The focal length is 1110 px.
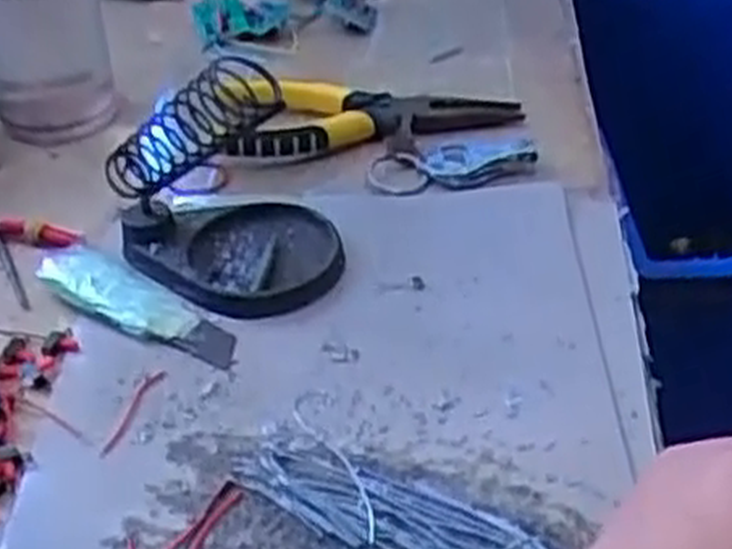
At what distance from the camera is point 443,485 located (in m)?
0.373

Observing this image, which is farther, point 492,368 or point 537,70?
point 537,70

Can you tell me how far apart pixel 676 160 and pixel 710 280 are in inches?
14.75

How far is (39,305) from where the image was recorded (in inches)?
18.22

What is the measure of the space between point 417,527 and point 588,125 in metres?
0.276

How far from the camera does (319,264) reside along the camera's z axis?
1.515 ft

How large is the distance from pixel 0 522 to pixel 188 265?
0.137m

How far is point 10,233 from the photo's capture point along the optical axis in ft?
1.655

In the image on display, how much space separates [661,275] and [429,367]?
0.665 feet

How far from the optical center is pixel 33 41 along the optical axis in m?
0.574

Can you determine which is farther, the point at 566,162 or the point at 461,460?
the point at 566,162

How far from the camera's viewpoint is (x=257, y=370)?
42.8 centimetres

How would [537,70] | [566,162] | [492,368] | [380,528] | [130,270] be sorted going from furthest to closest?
[537,70]
[566,162]
[130,270]
[492,368]
[380,528]

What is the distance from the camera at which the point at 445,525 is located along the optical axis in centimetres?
35.7

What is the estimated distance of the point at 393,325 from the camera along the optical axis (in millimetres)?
445

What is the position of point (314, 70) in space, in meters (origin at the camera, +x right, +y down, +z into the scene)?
(-0.031, -0.121, 0.661)

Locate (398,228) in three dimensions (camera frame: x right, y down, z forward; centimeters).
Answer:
(1.4, -2.1, 49.7)

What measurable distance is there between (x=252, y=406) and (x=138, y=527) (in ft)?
0.213

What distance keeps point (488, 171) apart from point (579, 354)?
0.130m

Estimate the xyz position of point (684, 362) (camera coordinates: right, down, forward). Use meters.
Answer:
(0.177, 0.049, 0.615)

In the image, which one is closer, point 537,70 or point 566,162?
point 566,162

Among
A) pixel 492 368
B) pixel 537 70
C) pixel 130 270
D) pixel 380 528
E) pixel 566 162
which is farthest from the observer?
pixel 537 70

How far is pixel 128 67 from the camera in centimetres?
62.5
